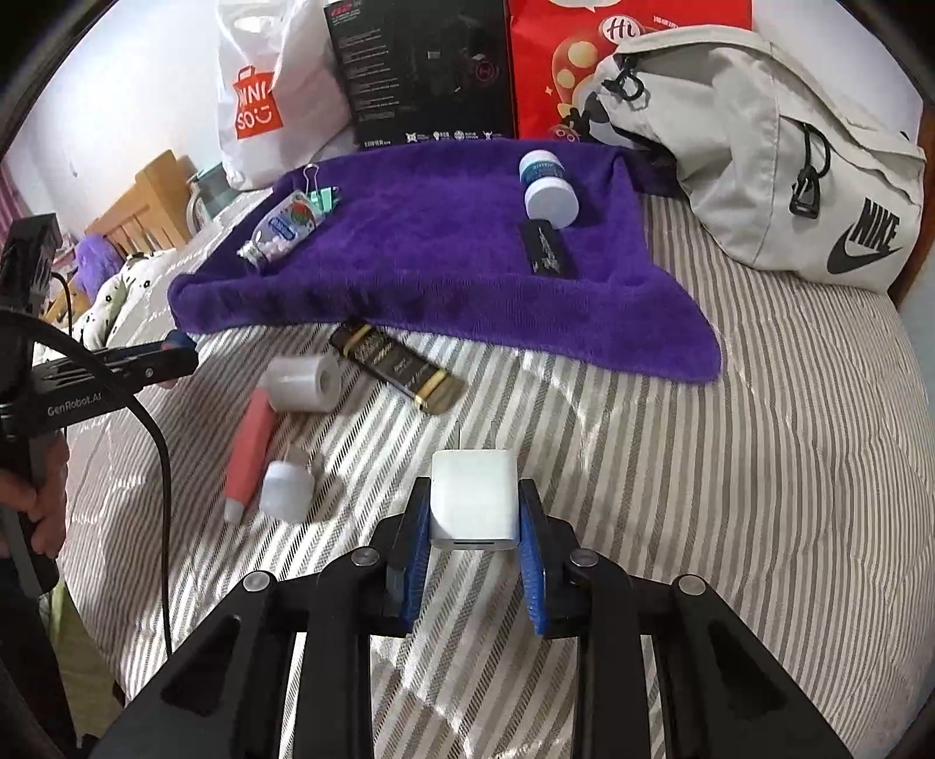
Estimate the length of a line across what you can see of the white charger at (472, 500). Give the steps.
Actual span ≈ 2.6 cm
Edge pixels: (430, 500), (518, 500)
Span in pixels = 518 - 430 = 88 px
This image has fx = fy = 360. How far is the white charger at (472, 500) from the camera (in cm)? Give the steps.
Depth = focal length * actual span / span in pixels = 360 * 2.6 / 88 = 10.6 cm
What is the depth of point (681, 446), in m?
0.143
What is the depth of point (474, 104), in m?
0.294
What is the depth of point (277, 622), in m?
0.058
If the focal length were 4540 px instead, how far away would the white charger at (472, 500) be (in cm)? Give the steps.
Depth = focal length * actual span / span in pixels = 4540 * 2.6 / 88 = 134.1 cm
